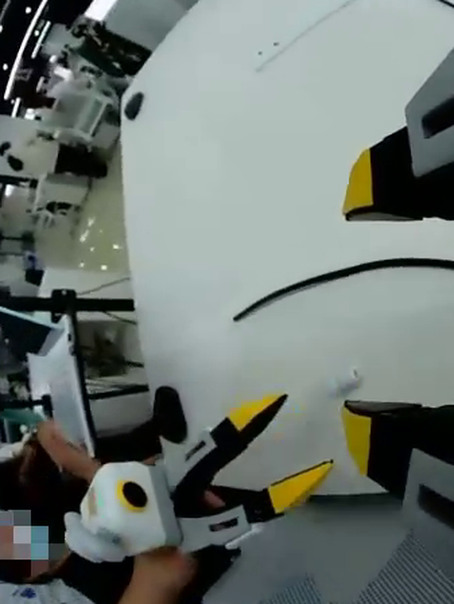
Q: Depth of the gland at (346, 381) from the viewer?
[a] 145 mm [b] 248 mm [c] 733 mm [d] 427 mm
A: [b] 248 mm
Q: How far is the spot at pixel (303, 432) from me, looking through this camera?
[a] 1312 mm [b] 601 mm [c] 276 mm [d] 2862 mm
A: [c] 276 mm
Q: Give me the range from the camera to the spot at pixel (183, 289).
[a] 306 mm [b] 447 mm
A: [b] 447 mm
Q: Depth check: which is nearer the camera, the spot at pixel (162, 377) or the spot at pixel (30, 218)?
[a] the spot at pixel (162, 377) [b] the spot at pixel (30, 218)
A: [a] the spot at pixel (162, 377)
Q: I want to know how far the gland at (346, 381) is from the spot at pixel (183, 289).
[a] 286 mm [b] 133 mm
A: [a] 286 mm
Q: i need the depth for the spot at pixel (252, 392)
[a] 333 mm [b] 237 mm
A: [a] 333 mm
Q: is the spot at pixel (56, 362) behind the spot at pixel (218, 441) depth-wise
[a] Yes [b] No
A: [a] Yes
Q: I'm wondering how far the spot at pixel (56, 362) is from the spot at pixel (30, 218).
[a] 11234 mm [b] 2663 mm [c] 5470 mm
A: [c] 5470 mm
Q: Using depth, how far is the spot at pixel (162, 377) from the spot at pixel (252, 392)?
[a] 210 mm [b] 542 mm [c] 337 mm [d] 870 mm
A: [a] 210 mm
